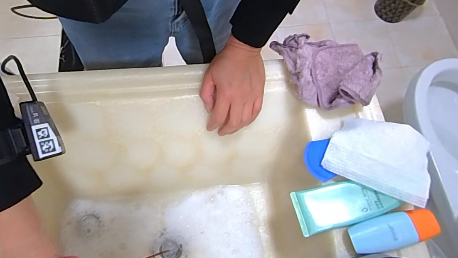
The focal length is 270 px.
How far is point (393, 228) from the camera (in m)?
0.342
